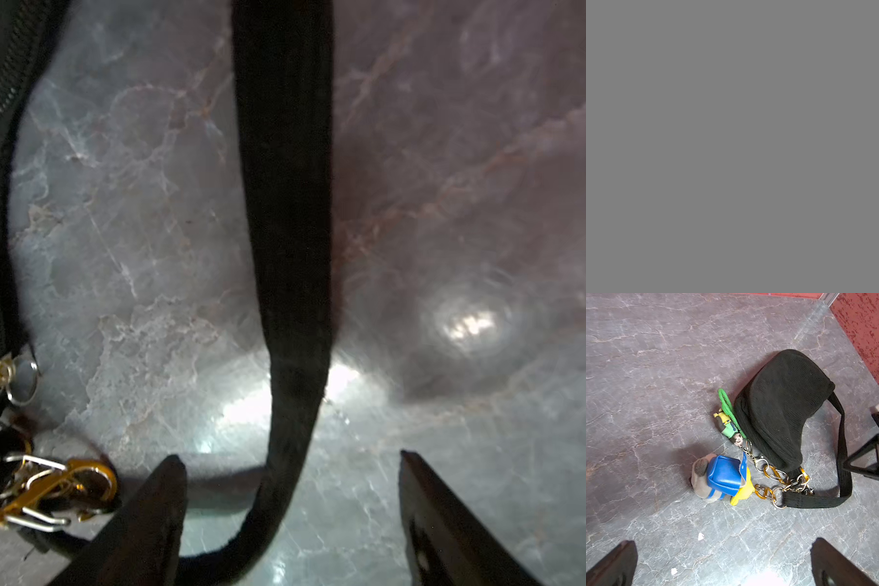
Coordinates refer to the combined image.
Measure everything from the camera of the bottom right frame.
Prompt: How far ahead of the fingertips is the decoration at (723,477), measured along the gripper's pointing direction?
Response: 0.118 metres

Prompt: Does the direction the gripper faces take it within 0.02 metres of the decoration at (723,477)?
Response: no

